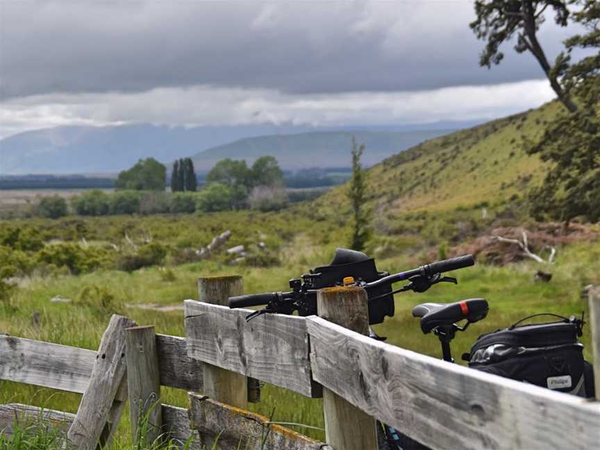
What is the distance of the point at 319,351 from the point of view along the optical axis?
3.32 meters

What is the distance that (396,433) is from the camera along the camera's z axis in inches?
152

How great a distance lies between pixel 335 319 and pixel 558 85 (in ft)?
57.5

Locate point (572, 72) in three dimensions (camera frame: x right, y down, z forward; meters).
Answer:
(5.79, -3.24, 17.72)

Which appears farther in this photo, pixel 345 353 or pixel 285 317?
pixel 285 317

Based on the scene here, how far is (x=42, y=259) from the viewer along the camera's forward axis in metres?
28.9

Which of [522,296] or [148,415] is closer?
[148,415]

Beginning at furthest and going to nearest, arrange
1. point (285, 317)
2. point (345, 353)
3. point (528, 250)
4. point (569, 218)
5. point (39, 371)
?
point (528, 250)
point (569, 218)
point (39, 371)
point (285, 317)
point (345, 353)

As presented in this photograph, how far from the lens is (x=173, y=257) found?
112ft

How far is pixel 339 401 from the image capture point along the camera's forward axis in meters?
3.28

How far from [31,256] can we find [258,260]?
8.51 meters

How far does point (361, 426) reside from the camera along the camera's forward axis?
3215 millimetres

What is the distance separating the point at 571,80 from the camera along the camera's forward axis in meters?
17.9

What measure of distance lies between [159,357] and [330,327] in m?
2.24

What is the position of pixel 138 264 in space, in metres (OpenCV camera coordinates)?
(-6.24, 1.52, 32.22)

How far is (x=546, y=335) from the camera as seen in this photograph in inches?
135

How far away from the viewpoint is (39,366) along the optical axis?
5.75 m

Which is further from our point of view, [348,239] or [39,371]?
[348,239]

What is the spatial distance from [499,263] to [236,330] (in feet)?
72.4

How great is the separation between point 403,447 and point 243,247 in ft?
106

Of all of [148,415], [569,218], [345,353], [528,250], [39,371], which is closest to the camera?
[345,353]

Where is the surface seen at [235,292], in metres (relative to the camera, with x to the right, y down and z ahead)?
(-0.37, 0.39, 4.76)

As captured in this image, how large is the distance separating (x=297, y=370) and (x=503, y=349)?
87cm
